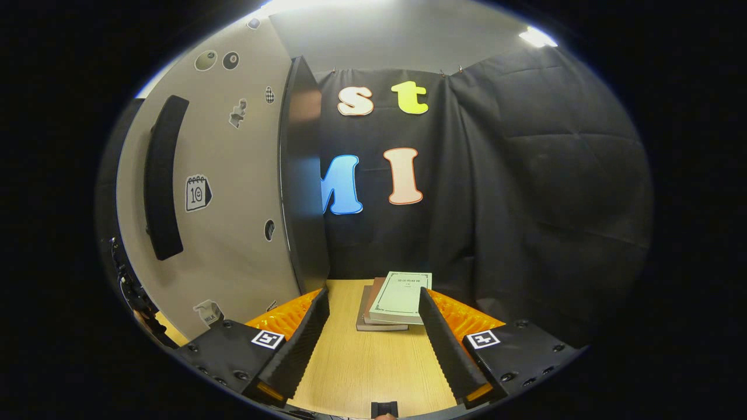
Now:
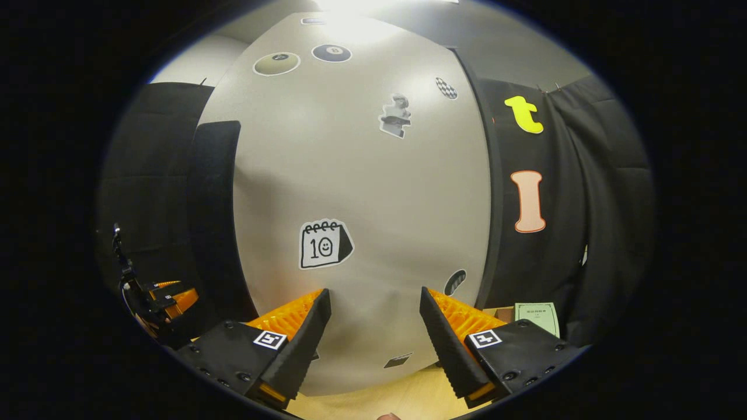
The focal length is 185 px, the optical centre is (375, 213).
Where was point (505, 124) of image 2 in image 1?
[385, 108]
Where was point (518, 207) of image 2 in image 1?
[391, 181]
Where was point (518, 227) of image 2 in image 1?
[392, 200]
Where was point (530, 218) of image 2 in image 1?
[404, 191]
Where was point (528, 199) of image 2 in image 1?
[401, 174]
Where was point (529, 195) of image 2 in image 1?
[402, 170]
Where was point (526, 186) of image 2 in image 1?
[398, 162]
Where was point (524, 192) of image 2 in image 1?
[397, 167]
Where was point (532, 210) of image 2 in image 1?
[406, 184]
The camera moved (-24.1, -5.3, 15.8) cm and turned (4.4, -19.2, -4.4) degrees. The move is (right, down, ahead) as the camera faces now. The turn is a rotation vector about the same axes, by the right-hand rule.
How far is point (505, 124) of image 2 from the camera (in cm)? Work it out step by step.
Same point in image 1: (385, 108)
Lens distortion: too large to triangulate
Depth ≈ 59.7 cm
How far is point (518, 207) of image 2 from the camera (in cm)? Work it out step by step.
Same point in image 1: (391, 181)
Lens distortion: too large to triangulate
Depth ≈ 59.4 cm
